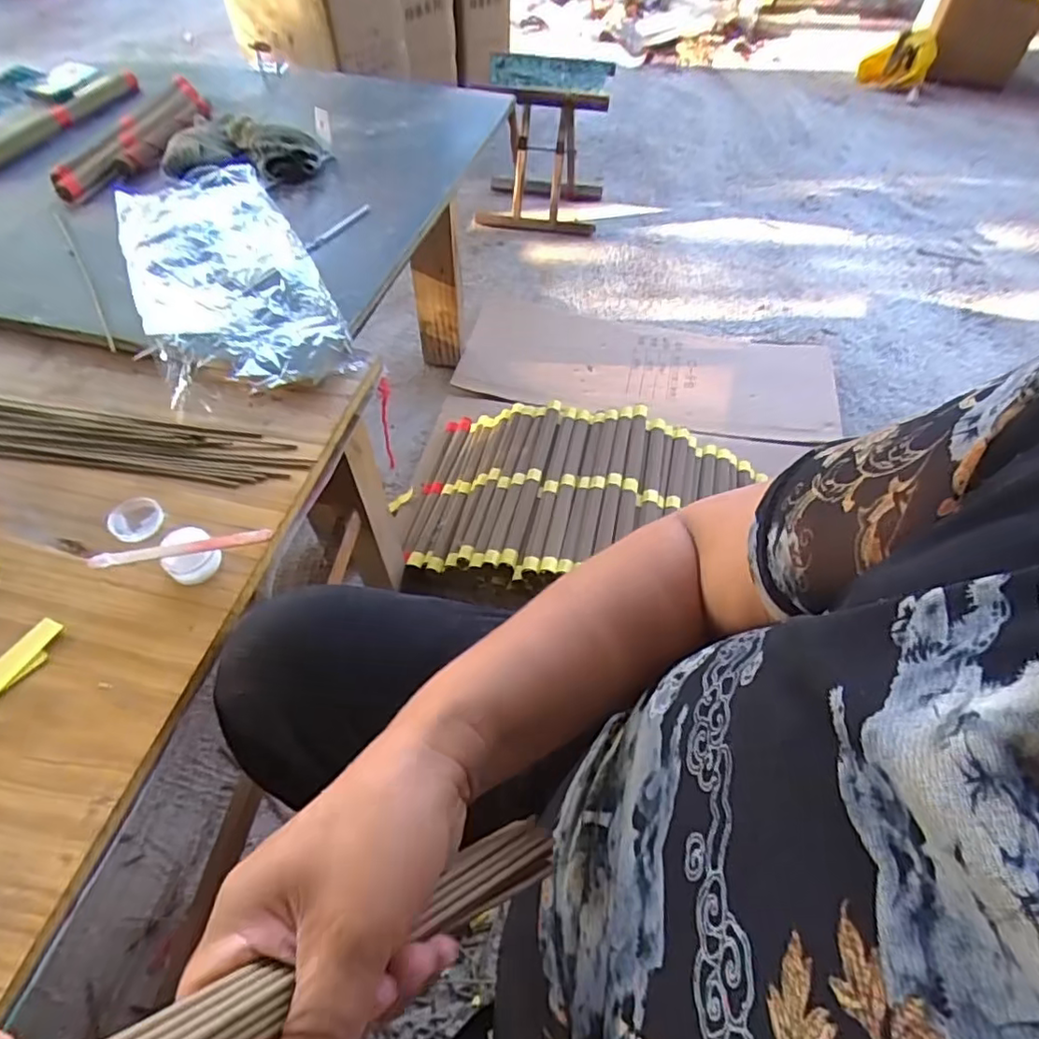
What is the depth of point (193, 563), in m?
0.439
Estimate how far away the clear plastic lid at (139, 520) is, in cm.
48.1
